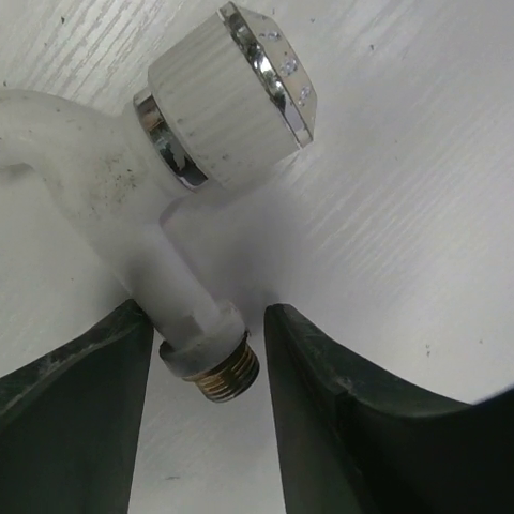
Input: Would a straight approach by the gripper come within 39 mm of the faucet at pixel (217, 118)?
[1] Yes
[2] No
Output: [2] No
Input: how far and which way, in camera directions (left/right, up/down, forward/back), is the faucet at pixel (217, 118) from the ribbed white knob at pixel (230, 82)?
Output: 3 mm to the left, 7 mm down and 3 mm forward
